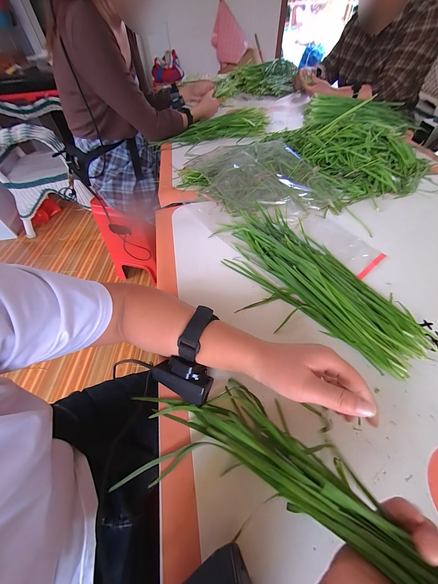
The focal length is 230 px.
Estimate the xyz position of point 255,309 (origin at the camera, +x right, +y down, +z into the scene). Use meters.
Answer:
(0.058, 0.028, 0.354)

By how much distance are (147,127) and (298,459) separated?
3.063 feet

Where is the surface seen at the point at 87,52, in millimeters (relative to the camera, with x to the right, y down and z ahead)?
(-317, -579, 544)

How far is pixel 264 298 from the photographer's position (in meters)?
0.364

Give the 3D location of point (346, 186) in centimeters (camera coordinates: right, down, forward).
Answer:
(29.2, -24.3, 51.7)

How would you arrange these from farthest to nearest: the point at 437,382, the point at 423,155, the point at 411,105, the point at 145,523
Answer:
1. the point at 411,105
2. the point at 423,155
3. the point at 145,523
4. the point at 437,382

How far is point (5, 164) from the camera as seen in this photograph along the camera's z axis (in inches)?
55.02

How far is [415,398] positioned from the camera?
0.887ft

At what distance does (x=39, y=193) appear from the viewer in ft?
4.585

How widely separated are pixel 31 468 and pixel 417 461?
37.6cm

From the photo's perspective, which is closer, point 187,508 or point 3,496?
point 3,496

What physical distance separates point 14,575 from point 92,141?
3.232 ft

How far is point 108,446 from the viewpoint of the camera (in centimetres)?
31.1

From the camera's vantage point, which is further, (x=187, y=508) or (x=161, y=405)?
(x=161, y=405)

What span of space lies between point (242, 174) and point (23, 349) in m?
0.514

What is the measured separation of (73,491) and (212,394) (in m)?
0.202

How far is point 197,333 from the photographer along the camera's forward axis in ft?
0.858

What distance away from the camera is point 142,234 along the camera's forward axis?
105.5 cm

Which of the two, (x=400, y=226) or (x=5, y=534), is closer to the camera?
(x=5, y=534)

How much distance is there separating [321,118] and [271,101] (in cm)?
32.0

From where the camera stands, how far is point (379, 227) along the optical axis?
453 mm

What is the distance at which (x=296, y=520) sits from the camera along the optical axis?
21.0 centimetres

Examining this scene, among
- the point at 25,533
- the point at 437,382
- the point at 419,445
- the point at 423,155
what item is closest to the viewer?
the point at 25,533
